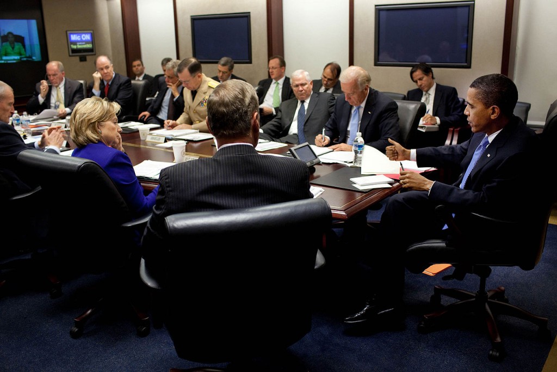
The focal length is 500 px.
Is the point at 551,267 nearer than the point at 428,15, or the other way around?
the point at 551,267

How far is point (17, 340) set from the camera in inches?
108

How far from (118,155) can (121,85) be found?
3949 mm

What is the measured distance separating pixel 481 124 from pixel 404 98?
3239mm

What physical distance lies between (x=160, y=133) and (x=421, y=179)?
2.57 metres

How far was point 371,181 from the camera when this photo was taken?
279 centimetres

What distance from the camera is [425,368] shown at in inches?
95.1

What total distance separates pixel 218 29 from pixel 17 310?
5.70 meters

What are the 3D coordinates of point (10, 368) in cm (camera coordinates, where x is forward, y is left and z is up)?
(251, 134, -91)

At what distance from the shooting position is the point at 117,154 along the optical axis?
2543 mm

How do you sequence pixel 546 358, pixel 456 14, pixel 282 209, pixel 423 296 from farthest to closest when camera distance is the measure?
pixel 456 14 → pixel 423 296 → pixel 546 358 → pixel 282 209

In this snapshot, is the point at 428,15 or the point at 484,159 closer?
the point at 484,159

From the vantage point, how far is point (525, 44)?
17.7 ft

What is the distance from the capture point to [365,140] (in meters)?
4.01

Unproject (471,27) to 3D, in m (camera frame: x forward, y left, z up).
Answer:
(5.59, -2.15, 1.76)

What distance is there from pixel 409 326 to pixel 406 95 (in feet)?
12.5

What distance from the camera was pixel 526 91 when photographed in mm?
5461

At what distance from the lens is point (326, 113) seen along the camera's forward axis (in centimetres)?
461

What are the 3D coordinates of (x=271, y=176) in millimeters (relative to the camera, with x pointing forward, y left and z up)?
(1702, 25, 31)

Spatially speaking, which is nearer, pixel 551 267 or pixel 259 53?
pixel 551 267

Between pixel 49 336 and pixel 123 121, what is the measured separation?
3575 mm

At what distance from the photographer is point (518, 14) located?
5387 millimetres

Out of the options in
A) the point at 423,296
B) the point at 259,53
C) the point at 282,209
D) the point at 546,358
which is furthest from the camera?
the point at 259,53
